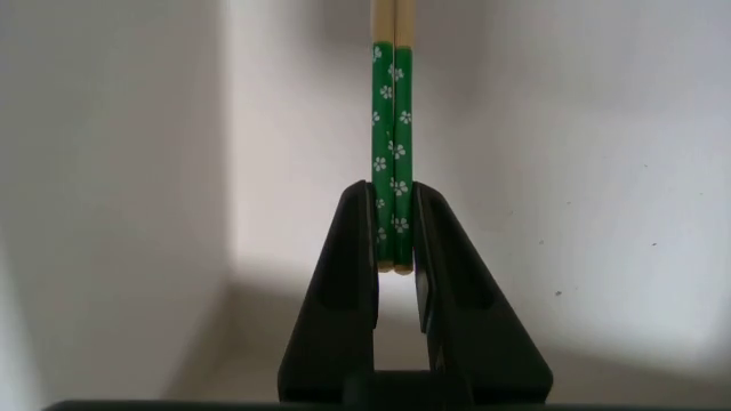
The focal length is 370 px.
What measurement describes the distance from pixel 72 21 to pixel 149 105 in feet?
0.15

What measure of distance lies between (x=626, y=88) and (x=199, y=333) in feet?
0.94

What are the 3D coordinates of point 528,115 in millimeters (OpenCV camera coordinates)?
(92, -51, 210)

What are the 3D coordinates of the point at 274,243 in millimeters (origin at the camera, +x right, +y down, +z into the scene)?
(-61, 26, 259)

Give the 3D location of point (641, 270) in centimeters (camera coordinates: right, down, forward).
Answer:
(16.2, 3.7, 21.9)

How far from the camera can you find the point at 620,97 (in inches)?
7.72

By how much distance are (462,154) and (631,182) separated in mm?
94

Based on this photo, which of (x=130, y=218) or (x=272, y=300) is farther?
(x=272, y=300)

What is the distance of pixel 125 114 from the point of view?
0.17 metres

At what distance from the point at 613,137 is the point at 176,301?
0.26 meters

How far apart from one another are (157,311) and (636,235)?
0.900 ft

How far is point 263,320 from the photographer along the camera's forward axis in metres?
0.28

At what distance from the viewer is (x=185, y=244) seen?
22.4 cm

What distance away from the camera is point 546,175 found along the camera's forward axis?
0.22 metres

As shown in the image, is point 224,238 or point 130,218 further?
point 224,238

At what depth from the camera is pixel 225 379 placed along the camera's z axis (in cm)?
24.2

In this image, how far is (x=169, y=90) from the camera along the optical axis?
19.2cm

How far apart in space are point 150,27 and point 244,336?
206 millimetres

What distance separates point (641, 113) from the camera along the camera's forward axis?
196 mm

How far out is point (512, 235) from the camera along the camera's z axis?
0.23 metres
